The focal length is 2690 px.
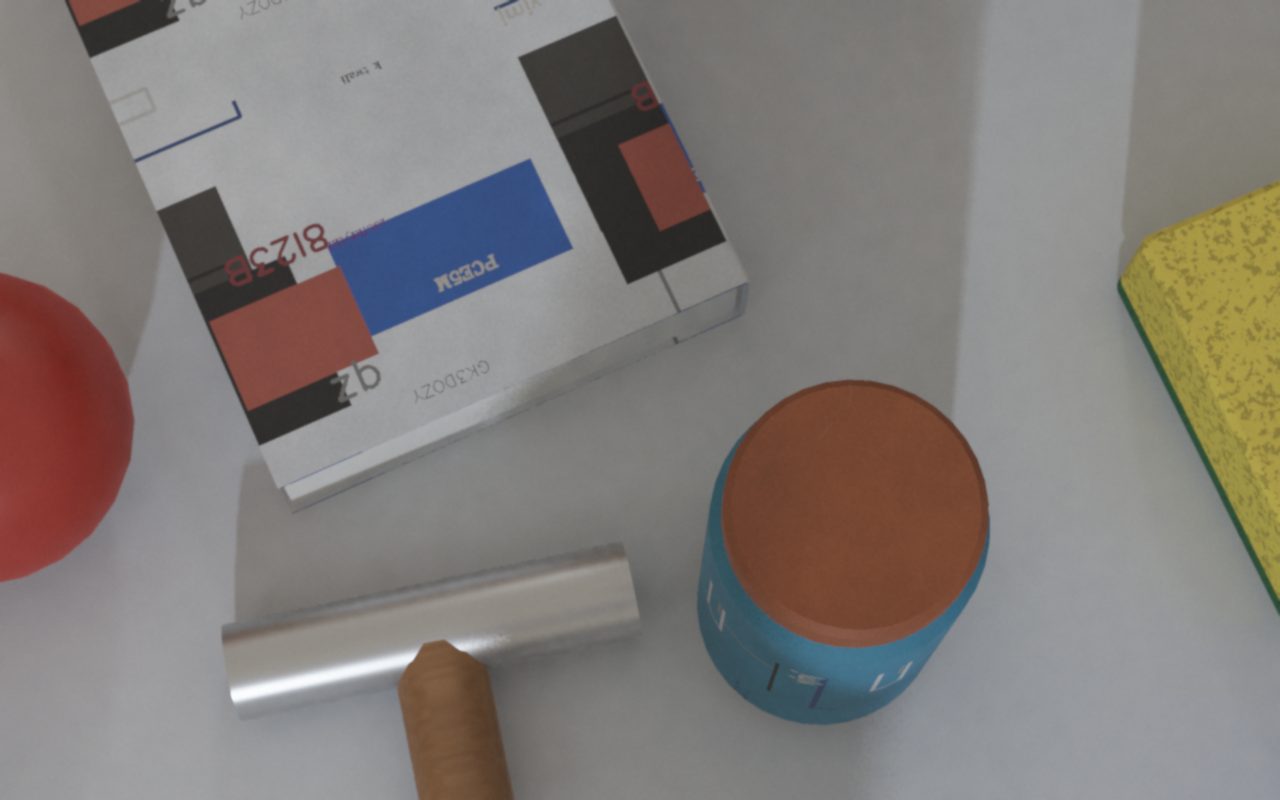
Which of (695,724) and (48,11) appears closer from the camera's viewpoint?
(695,724)

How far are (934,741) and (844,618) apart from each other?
0.449 ft

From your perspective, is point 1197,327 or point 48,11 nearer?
point 1197,327

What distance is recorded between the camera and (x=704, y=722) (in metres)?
0.736

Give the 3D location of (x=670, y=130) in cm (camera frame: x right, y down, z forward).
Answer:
(0.8, -7.5, 74.5)

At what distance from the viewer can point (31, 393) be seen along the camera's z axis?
0.683 metres

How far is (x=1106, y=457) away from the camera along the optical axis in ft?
2.478

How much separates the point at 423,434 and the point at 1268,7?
27.8 cm

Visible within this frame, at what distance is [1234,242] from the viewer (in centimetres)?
72.8

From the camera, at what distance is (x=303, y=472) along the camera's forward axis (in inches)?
28.34

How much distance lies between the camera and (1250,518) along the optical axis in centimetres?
73.3

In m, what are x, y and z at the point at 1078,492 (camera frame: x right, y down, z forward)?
(0.123, 0.026, 0.753)

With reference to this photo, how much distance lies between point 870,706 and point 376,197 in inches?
7.59

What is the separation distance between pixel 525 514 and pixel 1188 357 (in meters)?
0.187

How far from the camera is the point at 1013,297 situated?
0.767m

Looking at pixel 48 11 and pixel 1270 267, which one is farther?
pixel 48 11

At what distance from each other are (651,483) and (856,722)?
87 millimetres

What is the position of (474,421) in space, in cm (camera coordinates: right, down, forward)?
(-4.6, 0.6, 75.2)

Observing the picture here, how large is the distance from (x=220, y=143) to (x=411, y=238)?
6.0cm

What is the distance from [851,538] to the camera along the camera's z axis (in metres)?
0.615

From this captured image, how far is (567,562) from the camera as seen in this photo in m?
0.723
